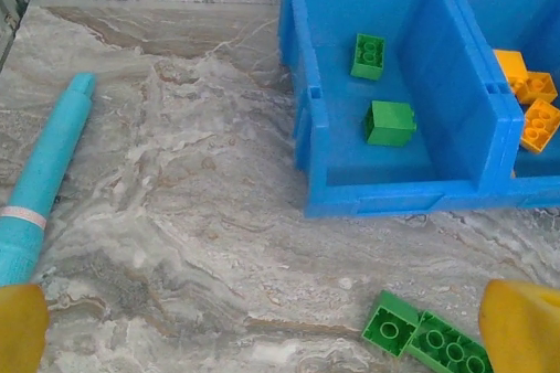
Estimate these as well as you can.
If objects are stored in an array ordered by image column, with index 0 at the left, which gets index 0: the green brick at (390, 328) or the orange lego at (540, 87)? The green brick.
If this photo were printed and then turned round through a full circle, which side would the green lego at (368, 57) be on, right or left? Right.
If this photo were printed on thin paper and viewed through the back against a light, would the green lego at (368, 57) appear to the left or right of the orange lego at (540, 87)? Right.
